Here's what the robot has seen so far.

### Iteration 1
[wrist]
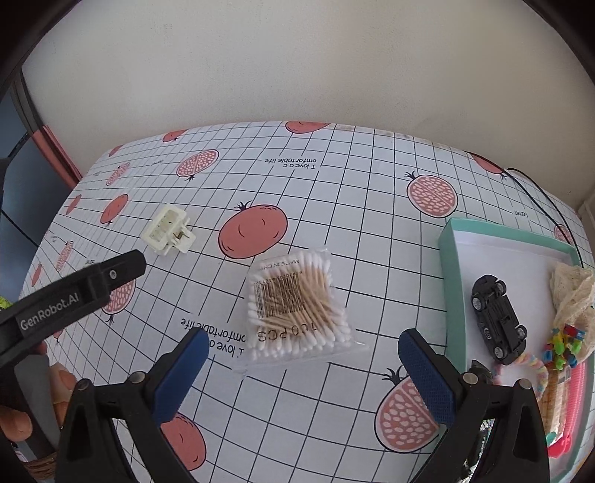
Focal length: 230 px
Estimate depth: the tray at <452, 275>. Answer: Roughly 6.0 inches from the viewpoint.

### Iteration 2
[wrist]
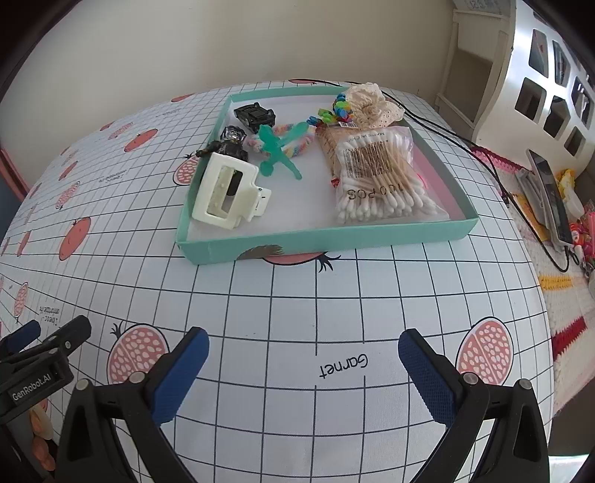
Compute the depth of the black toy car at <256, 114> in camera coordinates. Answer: About 9.0 inches.
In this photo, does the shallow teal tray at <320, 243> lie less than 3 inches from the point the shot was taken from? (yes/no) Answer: no
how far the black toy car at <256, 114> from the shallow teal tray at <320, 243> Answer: That's roughly 7.6 inches.
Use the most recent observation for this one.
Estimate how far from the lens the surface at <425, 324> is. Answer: Depth: 5.3 inches.

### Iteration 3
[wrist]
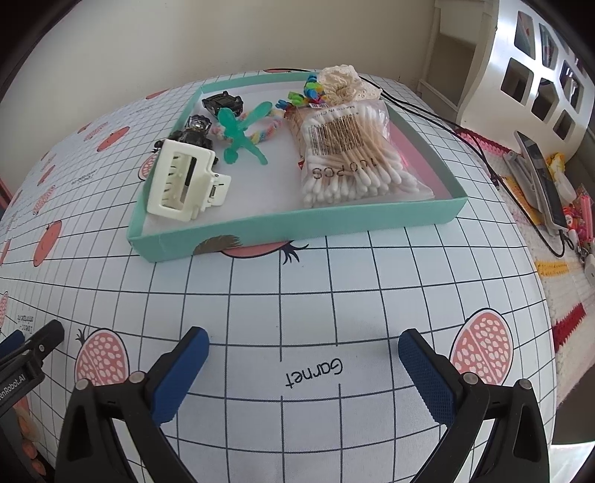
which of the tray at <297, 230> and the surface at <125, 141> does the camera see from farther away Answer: Farther: the surface at <125, 141>
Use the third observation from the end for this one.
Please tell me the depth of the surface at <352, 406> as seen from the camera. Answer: Maybe 5.3 inches.
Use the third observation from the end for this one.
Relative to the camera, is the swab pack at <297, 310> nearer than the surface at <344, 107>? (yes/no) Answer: yes
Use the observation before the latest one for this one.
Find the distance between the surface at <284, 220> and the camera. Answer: The surface at <284, 220> sits about 6.9 inches away.
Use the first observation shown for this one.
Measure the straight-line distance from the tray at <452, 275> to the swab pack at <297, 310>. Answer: That's roughly 4.9 inches.
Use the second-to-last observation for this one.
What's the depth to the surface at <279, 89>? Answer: Roughly 11.0 inches from the viewpoint.
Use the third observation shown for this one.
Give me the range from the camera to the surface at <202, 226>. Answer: 4.4 inches from the camera.
